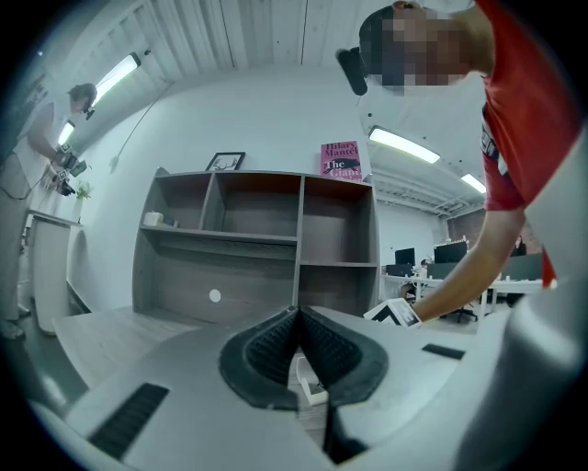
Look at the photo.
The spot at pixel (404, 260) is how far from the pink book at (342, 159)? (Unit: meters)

~2.897 m

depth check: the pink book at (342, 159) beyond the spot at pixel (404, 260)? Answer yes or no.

no

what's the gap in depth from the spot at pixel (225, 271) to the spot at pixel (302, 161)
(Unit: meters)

~0.115 m

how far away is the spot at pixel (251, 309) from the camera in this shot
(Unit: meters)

~0.466 m

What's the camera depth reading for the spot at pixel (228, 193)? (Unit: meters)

~0.528 m

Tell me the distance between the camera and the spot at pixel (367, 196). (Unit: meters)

~0.461 m

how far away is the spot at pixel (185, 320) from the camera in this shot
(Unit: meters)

~0.400 m

